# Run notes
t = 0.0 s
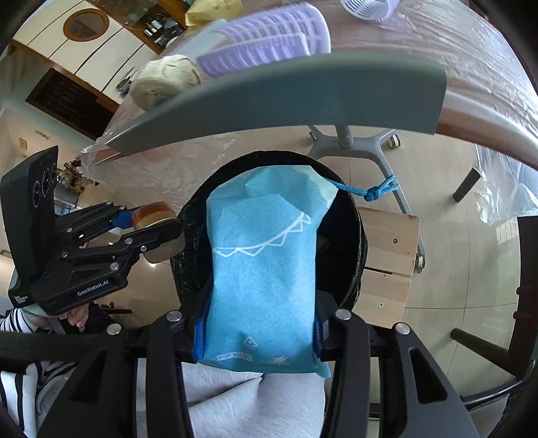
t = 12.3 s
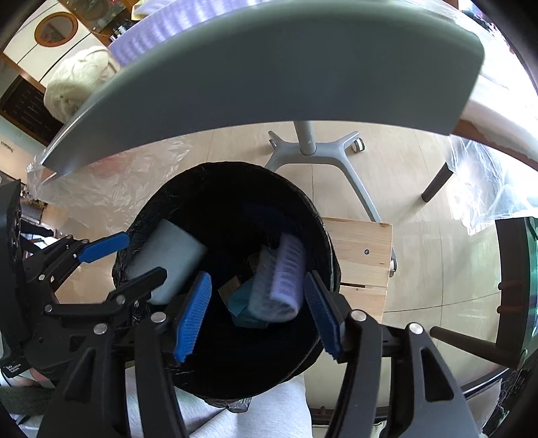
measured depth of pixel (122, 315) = 3.4in
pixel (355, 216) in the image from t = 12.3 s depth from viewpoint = 29.0in
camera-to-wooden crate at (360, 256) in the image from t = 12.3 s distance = 12.3in
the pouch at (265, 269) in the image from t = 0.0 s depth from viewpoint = 3.1in
